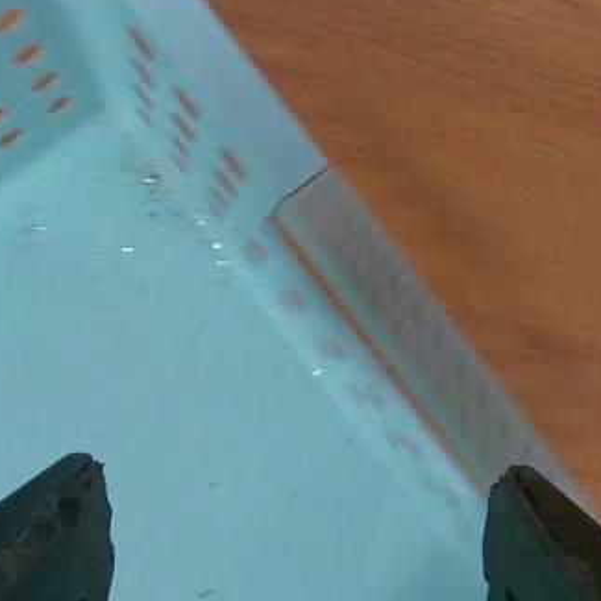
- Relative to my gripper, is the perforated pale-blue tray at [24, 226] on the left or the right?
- left
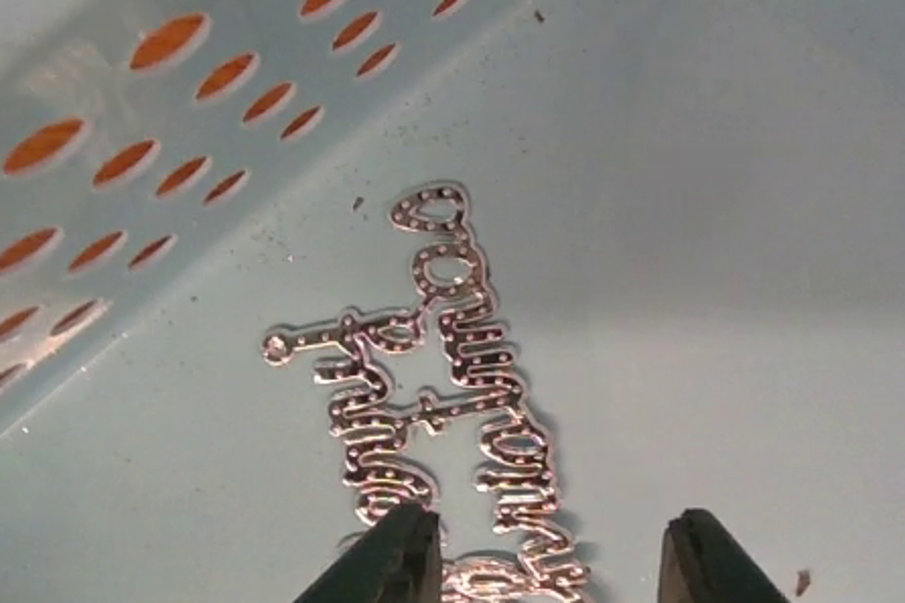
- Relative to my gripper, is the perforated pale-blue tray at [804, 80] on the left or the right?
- right
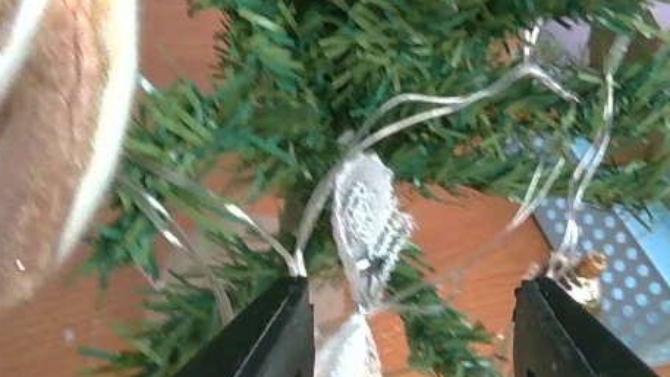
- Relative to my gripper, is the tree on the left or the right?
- left
